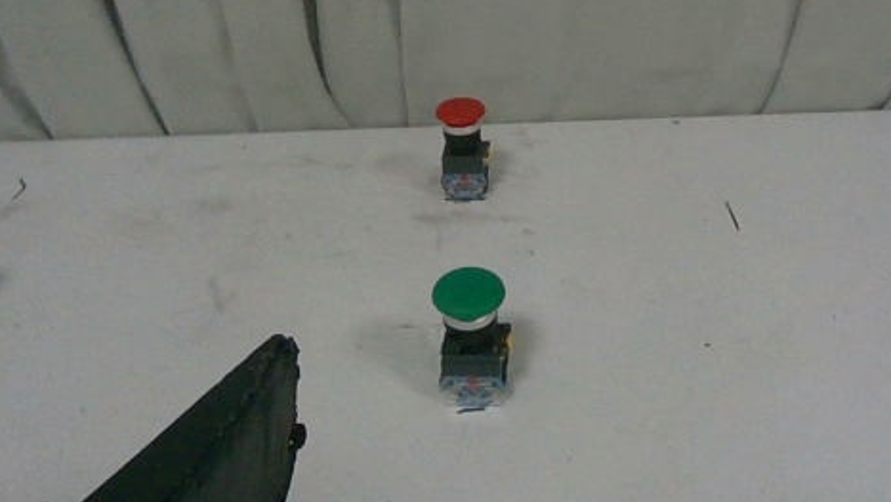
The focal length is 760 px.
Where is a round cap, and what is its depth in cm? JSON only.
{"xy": [470, 292], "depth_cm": 40.0}
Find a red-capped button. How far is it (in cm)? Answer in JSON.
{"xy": [458, 111], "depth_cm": 58.6}
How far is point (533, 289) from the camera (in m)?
0.52
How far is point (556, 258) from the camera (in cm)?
54.7
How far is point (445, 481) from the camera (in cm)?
39.0
